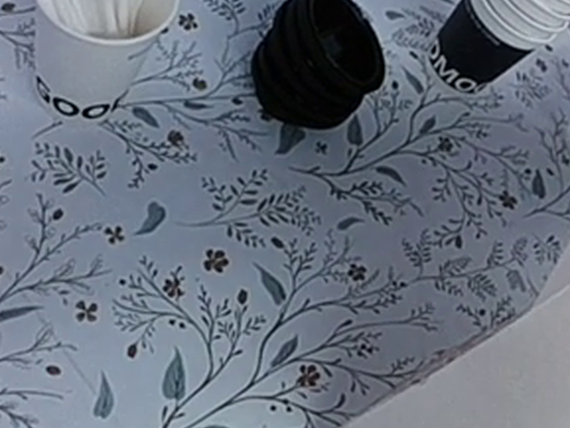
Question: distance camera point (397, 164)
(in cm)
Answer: around 53.8 cm

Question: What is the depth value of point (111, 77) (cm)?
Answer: around 38.7 cm

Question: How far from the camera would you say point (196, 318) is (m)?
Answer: around 0.418 m

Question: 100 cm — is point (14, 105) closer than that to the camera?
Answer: yes

